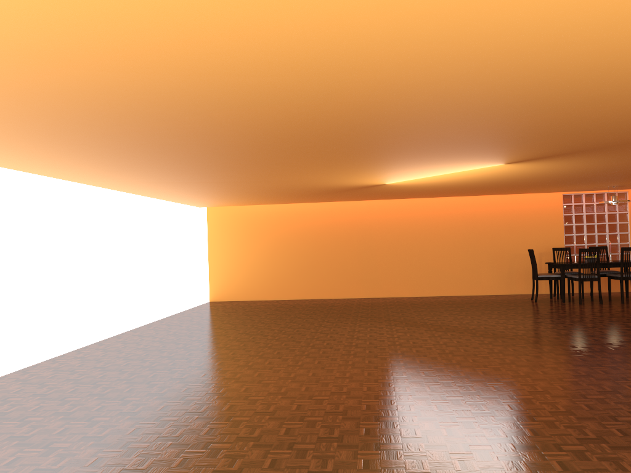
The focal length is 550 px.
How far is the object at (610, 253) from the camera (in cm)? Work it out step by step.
Edges: (611, 242), (610, 261)
Physical size: about 27.9 cm
Size in pixels = sqrt((611 - 610)^2 + (261 - 242)^2) = 19 px
Depth = focal length * physical size / size in pixels = 550 * 27.9 / 19 = 807.6 cm
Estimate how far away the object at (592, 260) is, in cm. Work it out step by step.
Edges: (578, 258), (605, 259)
Physical size: about 41.8 cm
Size in pixels = sqrt((605 - 578)^2 + (259 - 258)^2) = 27 px
Depth = focal length * physical size / size in pixels = 550 * 41.8 / 27 = 851.5 cm
